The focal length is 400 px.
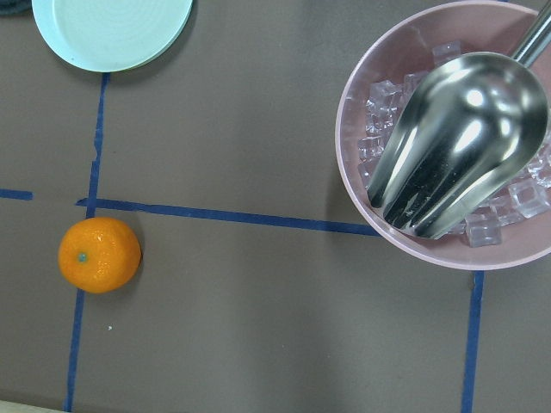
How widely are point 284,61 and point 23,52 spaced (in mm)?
303

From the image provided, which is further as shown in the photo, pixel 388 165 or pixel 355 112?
pixel 355 112

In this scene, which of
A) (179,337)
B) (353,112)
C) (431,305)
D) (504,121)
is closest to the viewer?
(504,121)

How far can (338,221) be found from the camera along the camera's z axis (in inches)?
15.66

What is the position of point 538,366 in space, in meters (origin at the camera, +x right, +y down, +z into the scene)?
(0.243, 0.149, 0.367)

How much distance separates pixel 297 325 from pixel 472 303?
168 mm

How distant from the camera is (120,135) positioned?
0.434 metres

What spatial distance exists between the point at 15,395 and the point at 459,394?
0.468 m

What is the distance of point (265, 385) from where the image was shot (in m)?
0.402

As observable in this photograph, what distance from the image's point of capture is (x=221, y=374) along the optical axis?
408 mm

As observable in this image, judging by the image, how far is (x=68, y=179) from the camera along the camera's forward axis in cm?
44.0

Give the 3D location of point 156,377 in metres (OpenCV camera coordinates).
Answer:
(-0.126, 0.181, 0.417)

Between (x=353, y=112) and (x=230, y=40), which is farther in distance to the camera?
(x=230, y=40)

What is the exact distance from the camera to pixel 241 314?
408mm

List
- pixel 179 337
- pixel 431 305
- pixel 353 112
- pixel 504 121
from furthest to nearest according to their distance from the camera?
pixel 179 337 > pixel 431 305 > pixel 353 112 > pixel 504 121

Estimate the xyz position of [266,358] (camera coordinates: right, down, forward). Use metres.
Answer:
(-0.010, 0.155, 0.403)

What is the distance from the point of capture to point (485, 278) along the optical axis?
1.236 feet

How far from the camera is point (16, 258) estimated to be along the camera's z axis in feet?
1.460

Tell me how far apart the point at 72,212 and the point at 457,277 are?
0.406 metres

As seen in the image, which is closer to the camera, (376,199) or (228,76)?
(376,199)

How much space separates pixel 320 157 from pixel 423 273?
0.151 m

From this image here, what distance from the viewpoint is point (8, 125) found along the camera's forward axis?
45.3 cm

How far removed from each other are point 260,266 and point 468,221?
0.650 feet
